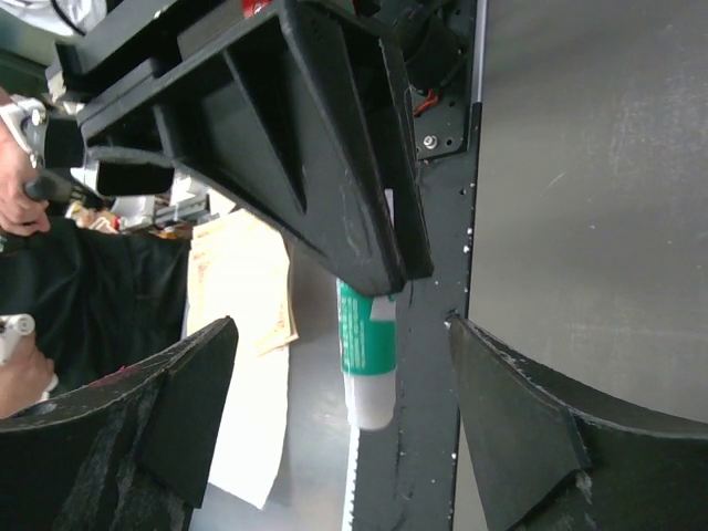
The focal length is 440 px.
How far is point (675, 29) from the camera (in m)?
0.307
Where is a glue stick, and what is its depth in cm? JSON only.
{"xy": [367, 320], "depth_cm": 13.6}
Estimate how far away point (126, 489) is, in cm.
7.5
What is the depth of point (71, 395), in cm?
8.4
